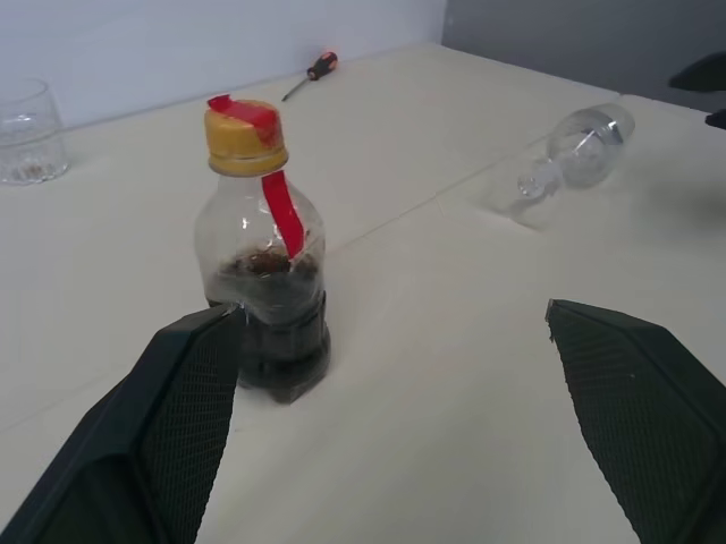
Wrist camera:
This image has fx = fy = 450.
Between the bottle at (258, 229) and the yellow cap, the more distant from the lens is the bottle.
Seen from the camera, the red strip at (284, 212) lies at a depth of 204 mm.
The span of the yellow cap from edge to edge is 30 mm.
